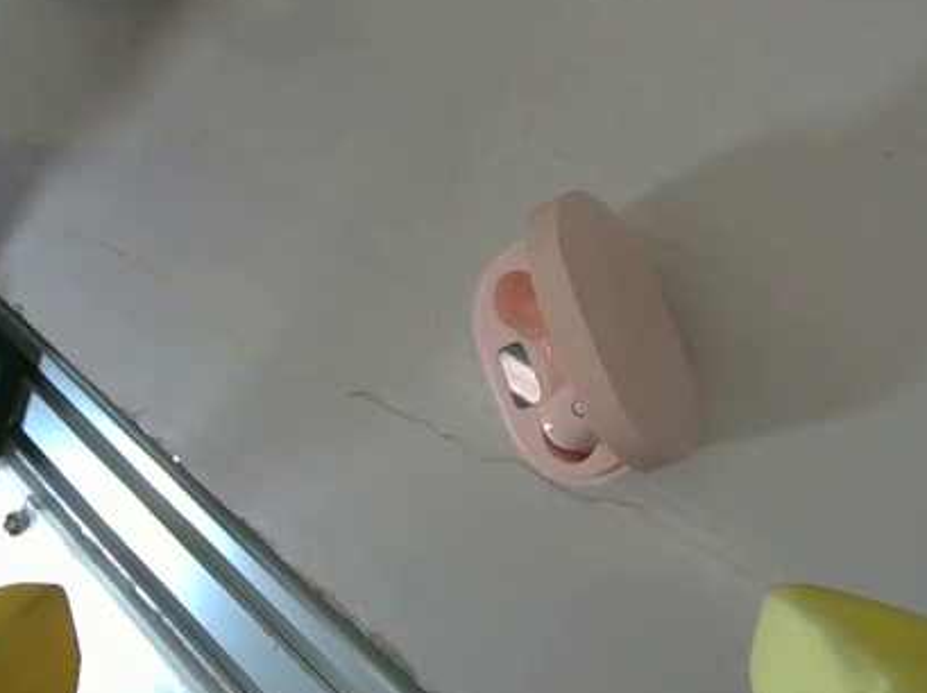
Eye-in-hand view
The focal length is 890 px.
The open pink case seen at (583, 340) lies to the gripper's right.
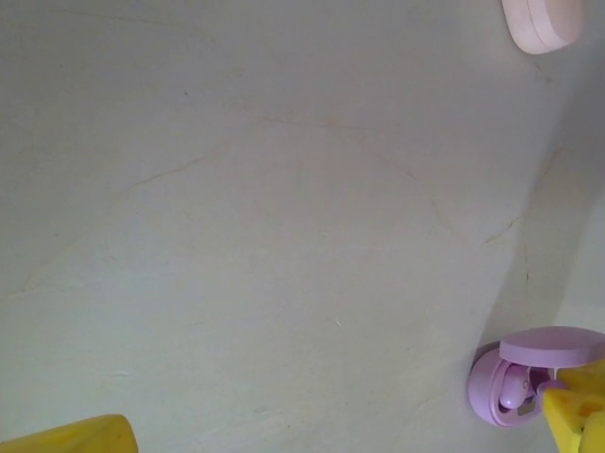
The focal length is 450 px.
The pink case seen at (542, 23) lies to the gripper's right.
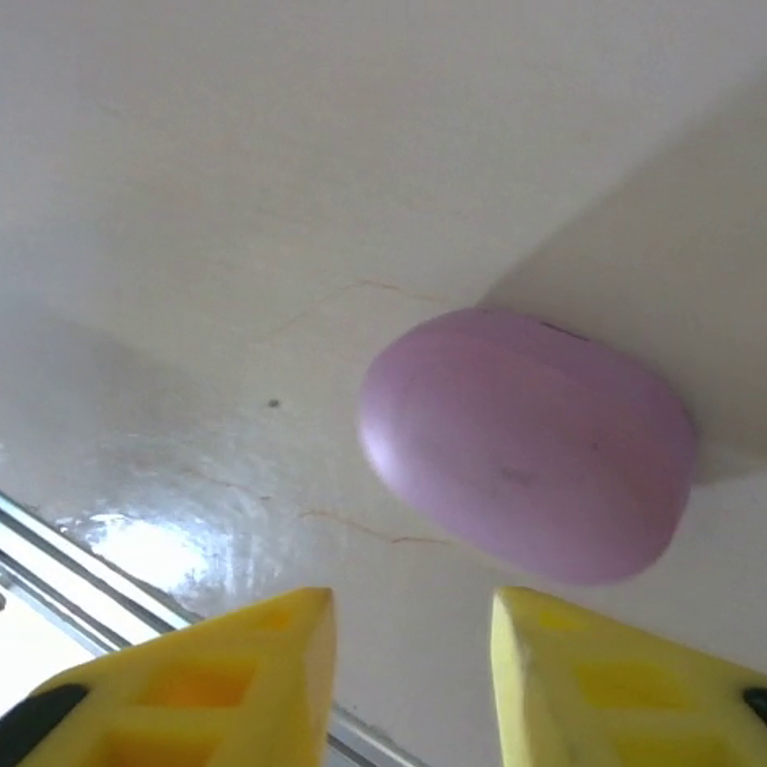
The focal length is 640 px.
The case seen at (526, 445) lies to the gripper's right.
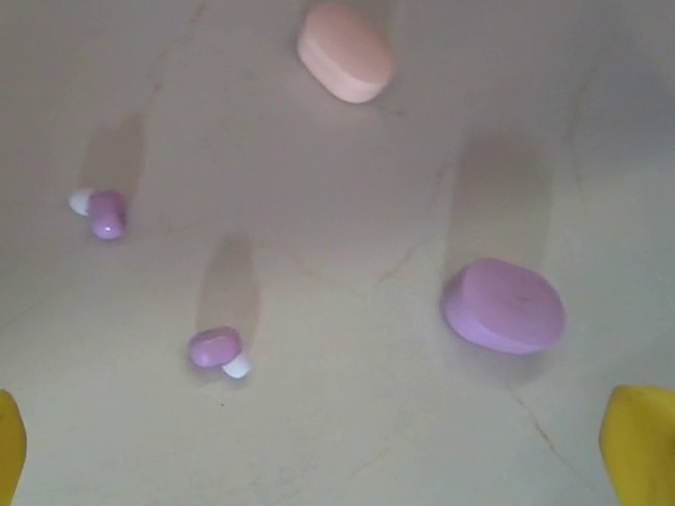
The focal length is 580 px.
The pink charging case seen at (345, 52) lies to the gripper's right.
